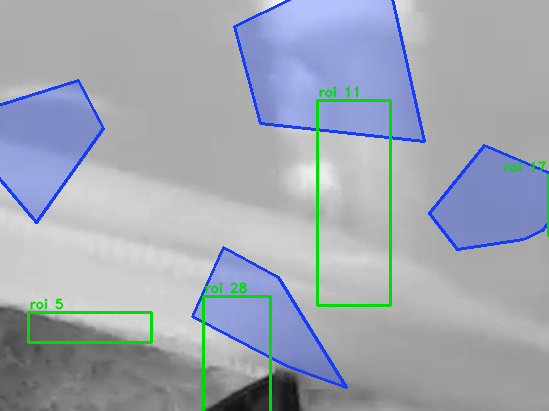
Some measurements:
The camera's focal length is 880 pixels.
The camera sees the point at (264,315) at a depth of 4.4 inches.
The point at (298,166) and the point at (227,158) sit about 0.6 inches from each other.
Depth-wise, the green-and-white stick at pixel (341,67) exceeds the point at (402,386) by 2.9 inches.
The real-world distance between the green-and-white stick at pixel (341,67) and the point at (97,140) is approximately 2.1 inches.
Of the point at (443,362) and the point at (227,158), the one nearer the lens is the point at (443,362).
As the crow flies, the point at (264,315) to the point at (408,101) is 3.5 inches.
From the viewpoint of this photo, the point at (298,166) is 7.6 inches away.
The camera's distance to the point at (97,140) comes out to 7.5 inches.
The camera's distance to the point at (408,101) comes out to 7.3 inches.
